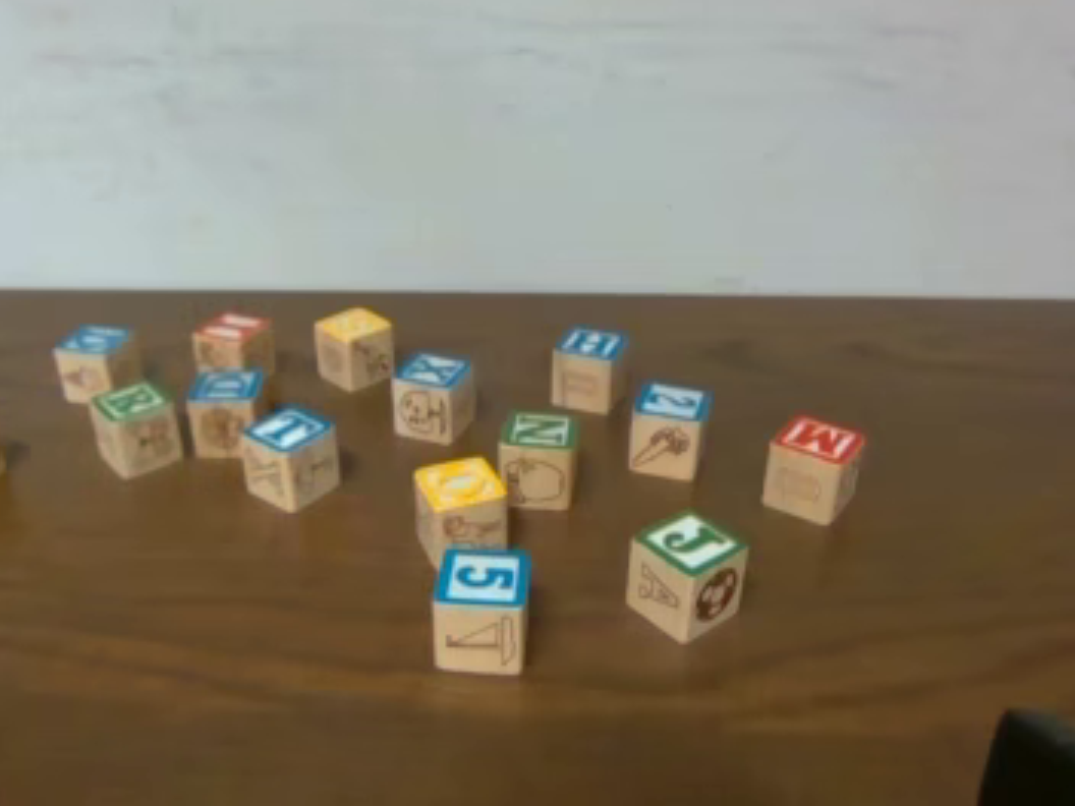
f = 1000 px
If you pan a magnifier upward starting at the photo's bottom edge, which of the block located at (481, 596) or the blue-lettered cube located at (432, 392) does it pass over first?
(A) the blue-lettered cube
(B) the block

B

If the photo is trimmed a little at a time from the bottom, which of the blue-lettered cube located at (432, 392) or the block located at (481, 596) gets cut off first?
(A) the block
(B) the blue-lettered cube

A

